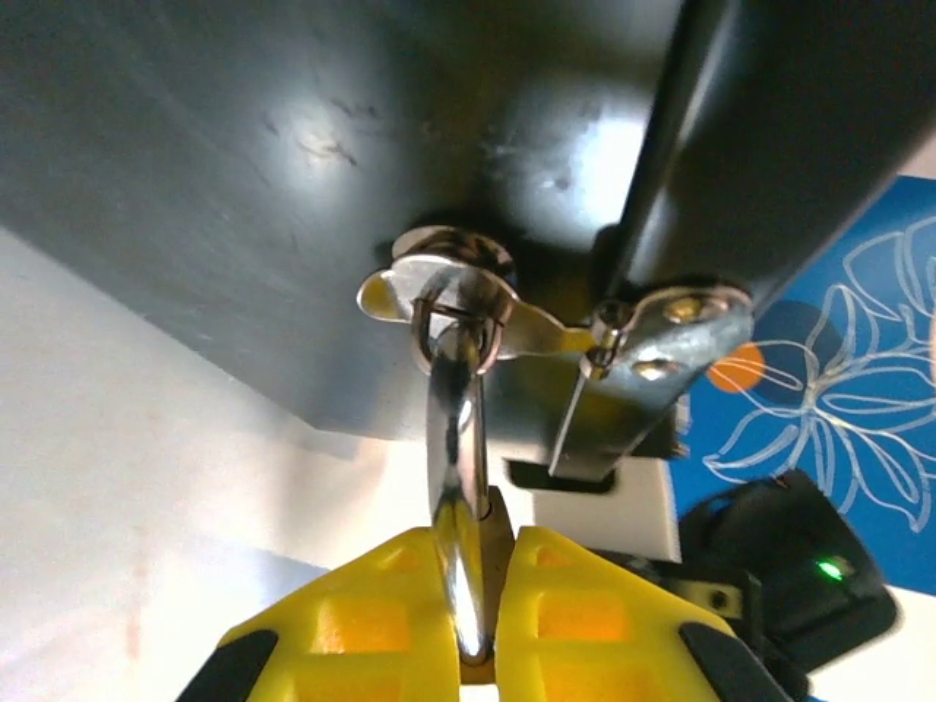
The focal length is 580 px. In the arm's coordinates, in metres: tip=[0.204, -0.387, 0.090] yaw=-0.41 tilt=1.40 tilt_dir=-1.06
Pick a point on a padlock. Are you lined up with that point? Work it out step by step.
Padlock: at (500, 540)
Where the gripper would land, going straight down: (81, 474)
Gap right in the picture ~ 0.002 m
Gap up in the picture ~ 0.014 m, after correcting for the viewing angle (in raw pixels, the point is below the landing spot)
Picture right, in the arm's axes = (cos(yaw), sin(yaw)) = (cos(-0.41), sin(-0.41)) = (0.917, -0.399)
Picture up, in the arm's axes = (-sin(yaw), cos(yaw)) = (0.399, 0.917)
Move = gap right * picture right + gap up * picture up = 0.002 * (0.917, -0.399) + 0.014 * (0.399, 0.917) = (0.007, 0.012) m
Target = tip + move = (0.204, -0.387) + (0.007, 0.012) = (0.211, -0.375) m
Distance to move = sqrt(0.007**2 + 0.012**2) = 0.014 m
Lined up (within 0.02 m)? 0.014 < 0.02, so yes
